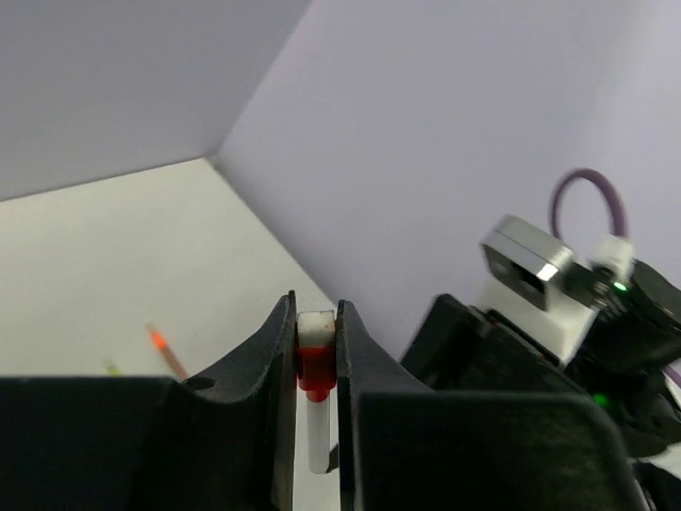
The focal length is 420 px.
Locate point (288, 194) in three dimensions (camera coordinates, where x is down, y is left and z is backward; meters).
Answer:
(-0.131, 0.103, -0.857)

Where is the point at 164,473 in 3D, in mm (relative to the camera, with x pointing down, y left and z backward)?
(19, 16, -37)

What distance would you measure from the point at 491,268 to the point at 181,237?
0.594 metres

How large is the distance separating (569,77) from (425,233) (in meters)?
0.325

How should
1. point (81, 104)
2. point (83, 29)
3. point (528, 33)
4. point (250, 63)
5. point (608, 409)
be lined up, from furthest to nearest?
1. point (250, 63)
2. point (528, 33)
3. point (81, 104)
4. point (83, 29)
5. point (608, 409)

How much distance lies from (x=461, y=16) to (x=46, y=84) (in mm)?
561

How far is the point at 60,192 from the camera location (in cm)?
61.3

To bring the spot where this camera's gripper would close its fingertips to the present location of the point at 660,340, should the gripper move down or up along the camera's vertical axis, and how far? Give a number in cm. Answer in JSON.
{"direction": "down", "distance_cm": 3.1}

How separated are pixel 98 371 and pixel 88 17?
401 millimetres

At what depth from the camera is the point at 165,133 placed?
70.3 cm

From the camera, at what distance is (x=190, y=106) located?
69.5cm

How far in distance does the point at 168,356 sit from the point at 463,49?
624 millimetres

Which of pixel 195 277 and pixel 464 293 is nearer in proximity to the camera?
pixel 195 277

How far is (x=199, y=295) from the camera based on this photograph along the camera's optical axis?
66.2 centimetres

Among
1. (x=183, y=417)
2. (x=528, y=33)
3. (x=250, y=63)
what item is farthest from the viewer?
(x=250, y=63)

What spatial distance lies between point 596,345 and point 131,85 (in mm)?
609

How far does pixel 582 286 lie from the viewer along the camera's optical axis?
0.198 m

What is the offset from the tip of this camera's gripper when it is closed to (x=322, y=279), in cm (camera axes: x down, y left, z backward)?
(2.8, 2.8, -74.4)

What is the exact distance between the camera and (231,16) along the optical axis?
23.42 inches

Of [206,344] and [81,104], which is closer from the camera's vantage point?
[81,104]

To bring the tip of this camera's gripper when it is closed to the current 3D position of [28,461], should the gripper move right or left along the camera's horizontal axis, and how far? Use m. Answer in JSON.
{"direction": "left", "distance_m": 0.017}

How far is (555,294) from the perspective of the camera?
208 mm

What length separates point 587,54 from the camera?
1.869ft

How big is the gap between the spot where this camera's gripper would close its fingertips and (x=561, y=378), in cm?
14.1

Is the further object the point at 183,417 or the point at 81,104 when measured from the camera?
the point at 81,104

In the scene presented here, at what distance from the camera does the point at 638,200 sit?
0.603 m

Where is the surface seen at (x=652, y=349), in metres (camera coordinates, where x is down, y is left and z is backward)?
(0.056, -0.191, -0.250)
